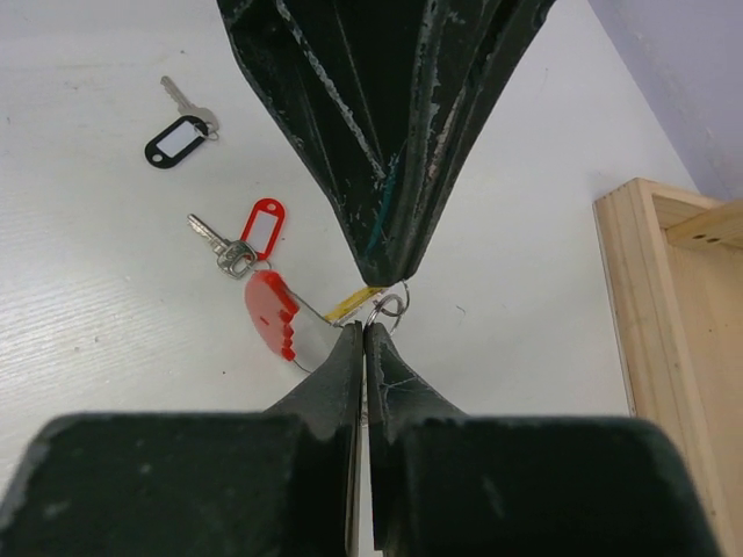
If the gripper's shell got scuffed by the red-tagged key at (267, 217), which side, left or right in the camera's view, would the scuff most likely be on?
left
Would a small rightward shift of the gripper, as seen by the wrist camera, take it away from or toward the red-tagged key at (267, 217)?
away from
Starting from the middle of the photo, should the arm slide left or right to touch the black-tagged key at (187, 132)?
left
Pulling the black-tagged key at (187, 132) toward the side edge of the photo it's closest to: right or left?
left
